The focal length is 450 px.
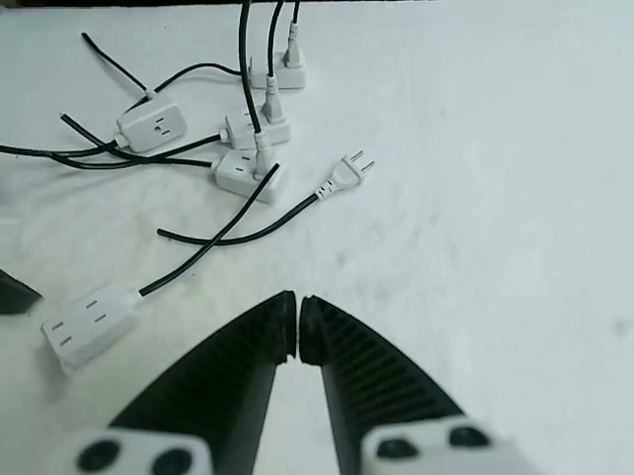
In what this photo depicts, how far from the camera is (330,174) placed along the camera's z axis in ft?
1.110

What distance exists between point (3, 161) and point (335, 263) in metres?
0.269

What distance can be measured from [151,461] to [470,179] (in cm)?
30.7

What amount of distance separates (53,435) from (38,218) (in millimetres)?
152

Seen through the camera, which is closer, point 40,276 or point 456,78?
point 40,276

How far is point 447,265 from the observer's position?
300mm

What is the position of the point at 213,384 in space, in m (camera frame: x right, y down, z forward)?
(-0.024, 0.030, 0.093)

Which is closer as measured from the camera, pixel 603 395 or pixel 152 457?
pixel 152 457

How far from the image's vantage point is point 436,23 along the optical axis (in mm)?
428

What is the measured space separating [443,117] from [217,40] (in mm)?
220

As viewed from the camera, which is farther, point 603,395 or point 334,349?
point 603,395

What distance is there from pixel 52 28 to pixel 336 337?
1.538 feet

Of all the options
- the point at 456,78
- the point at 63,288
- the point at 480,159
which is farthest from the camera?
the point at 456,78

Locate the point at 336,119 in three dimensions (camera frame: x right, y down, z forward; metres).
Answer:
(0.007, -0.097, 0.366)

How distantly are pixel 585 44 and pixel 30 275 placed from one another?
0.494m

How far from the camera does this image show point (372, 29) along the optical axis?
0.424 m

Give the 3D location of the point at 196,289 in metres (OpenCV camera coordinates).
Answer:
(-0.085, 0.033, 0.291)

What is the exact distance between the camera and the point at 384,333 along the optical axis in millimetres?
277

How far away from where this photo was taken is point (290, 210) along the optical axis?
1.036 feet

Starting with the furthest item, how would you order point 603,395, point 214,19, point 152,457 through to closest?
point 214,19 → point 603,395 → point 152,457

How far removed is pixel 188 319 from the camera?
281 mm

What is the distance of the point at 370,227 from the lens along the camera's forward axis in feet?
1.033

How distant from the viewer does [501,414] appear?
255mm
